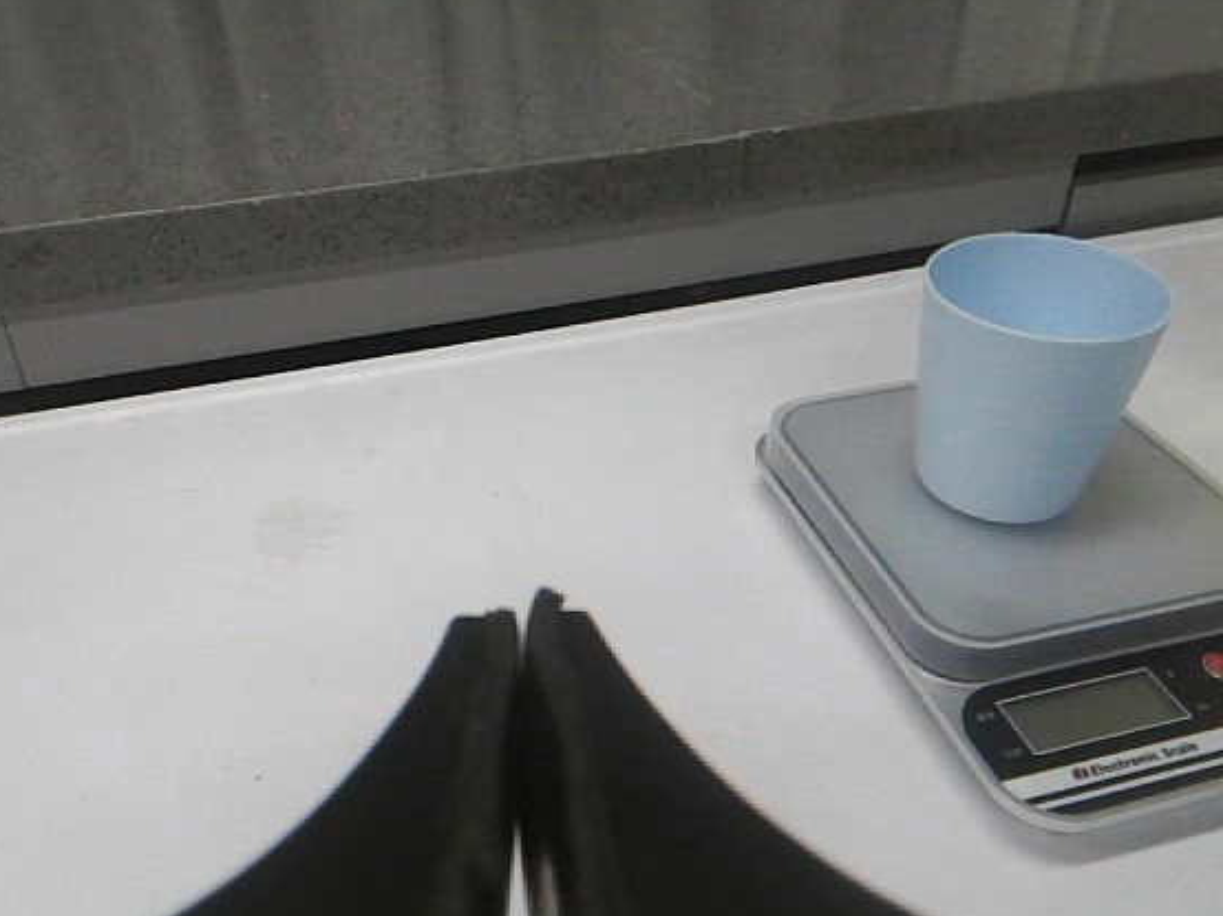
Query: Okay, and how long is the cup, in millimetres? Leave out the unit.
Result: 102
